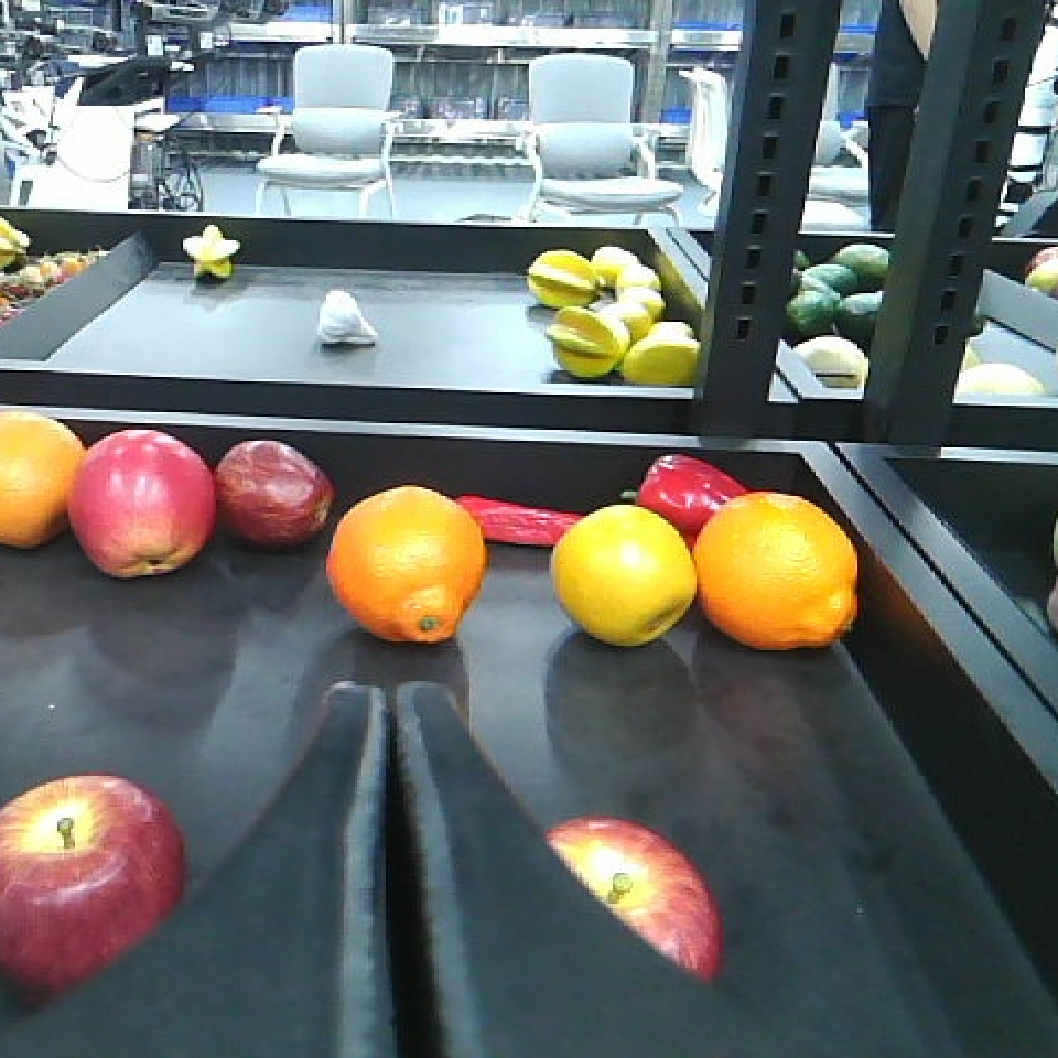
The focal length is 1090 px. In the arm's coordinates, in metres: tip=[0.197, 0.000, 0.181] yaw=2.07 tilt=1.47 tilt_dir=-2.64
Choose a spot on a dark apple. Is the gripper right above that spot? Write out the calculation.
Dark apple: pixel (76, 871)
Going straight down, the gripper lands: below the picture
Gap right in the picture ≈ -0.103 m
Gap up in the picture ≈ 0.188 m
Picture right, in the arm's axes = (cos(yaw), sin(yaw)) = (cos(2.07), sin(2.07)) = (-0.479, 0.878)
Picture up, in the arm's axes = (-sin(yaw), cos(yaw)) = (-0.878, -0.479)
Move = gap right · picture right + gap up · picture up = -0.103 · (-0.479, 0.878) + 0.188 · (-0.878, -0.479) = (-0.116, -0.180) m
Goal = tip + move = (0.197, 0.000) + (-0.116, -0.180) = (0.081, -0.180) m
Length of the move = √((-0.116)² + (-0.180)²) = 0.214 m
Lined up (within 0.02 m)? 0.214 ≥ 0.02, so no
